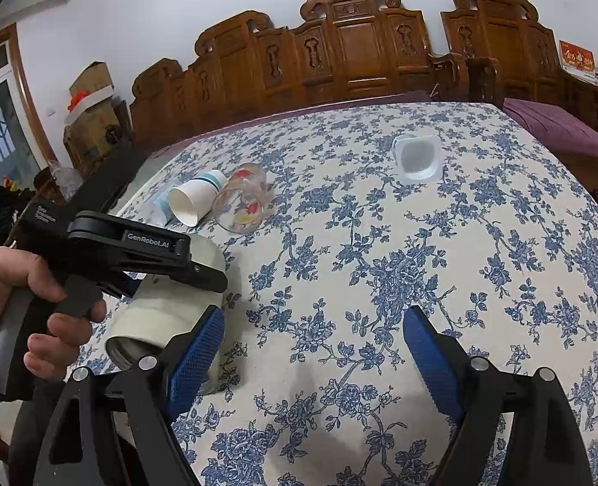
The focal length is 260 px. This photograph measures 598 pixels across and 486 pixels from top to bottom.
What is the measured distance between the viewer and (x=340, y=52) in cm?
105.9

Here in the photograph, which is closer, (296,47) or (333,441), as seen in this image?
(333,441)

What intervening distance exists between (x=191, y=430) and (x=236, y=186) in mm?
264

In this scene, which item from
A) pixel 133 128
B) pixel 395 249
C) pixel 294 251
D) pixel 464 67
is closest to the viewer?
pixel 395 249

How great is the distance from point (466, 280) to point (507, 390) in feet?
0.530

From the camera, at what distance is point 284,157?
48.8 centimetres

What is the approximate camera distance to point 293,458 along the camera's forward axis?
13.2 centimetres

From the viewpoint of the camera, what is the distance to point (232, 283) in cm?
27.3

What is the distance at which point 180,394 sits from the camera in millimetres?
68

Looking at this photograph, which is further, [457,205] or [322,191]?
[322,191]

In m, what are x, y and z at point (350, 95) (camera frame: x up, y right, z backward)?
(0.750, 0.253, -1.161)

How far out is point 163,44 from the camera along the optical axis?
124.8 centimetres

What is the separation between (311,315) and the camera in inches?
8.59

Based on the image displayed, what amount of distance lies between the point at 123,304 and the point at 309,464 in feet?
0.995

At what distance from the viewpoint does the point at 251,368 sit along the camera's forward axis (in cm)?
19.4

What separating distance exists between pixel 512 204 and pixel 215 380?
14.30 inches

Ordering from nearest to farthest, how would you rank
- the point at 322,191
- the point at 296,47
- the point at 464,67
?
the point at 322,191, the point at 464,67, the point at 296,47

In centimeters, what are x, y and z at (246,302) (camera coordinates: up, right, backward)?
(-5.8, -5.2, -24.8)

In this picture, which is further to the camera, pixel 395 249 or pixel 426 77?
pixel 426 77

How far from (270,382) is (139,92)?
2.192 metres

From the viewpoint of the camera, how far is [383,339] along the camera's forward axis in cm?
18.2

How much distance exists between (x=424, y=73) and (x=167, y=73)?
1.617 meters

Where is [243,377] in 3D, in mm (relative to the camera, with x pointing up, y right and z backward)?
(-108, -46, -189)
